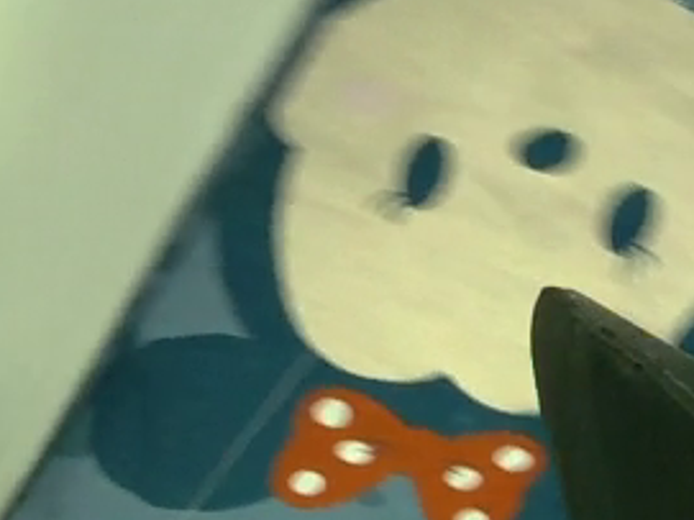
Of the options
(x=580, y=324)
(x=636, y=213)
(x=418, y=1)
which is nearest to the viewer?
(x=580, y=324)

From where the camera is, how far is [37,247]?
0.269m

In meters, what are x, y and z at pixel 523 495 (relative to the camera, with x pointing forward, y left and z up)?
(0.321, -0.053, -0.072)

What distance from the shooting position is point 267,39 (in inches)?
9.42

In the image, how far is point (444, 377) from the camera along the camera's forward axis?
11.60 inches

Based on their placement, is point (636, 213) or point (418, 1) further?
point (636, 213)

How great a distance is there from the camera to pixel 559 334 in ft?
0.471

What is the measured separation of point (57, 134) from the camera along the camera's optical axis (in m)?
0.251

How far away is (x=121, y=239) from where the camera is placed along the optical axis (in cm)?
26.8

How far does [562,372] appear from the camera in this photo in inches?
5.61

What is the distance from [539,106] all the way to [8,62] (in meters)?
0.132

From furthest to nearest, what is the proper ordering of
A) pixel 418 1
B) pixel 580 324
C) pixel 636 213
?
pixel 636 213
pixel 418 1
pixel 580 324

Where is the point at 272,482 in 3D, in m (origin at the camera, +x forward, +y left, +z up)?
(0.317, 0.024, -0.069)

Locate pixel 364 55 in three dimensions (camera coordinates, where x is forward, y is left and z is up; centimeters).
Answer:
(24.1, -0.4, 5.0)

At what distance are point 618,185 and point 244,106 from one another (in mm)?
97

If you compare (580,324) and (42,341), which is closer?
(580,324)

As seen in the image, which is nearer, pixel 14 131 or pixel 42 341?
pixel 14 131

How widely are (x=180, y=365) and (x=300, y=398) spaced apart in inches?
1.45

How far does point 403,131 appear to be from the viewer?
25.2 cm

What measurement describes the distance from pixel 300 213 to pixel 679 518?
0.556 feet

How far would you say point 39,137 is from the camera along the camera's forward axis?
251 mm

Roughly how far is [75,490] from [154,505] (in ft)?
0.085

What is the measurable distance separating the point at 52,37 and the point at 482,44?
0.104 m
